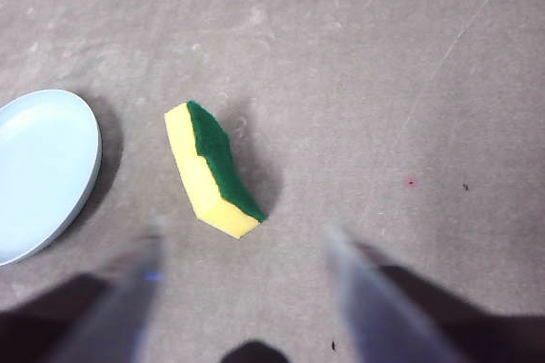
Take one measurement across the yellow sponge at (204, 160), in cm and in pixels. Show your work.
Actual size ≈ 11.7 cm
Opposite edges: (178, 106), (240, 236)
Size in pixels = √((240 - 178)² + (236 - 106)²) = 144 px
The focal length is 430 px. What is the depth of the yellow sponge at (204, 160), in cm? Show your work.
Distance from the camera = focal length · actual size / size in pixels = 430 · 11.7 / 144 = 34.9 cm
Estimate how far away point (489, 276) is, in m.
0.28
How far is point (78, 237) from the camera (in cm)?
41.2
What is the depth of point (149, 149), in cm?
43.1
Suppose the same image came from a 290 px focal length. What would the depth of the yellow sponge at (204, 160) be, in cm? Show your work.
Distance from the camera = focal length · actual size / size in pixels = 290 · 11.7 / 144 = 23.6 cm
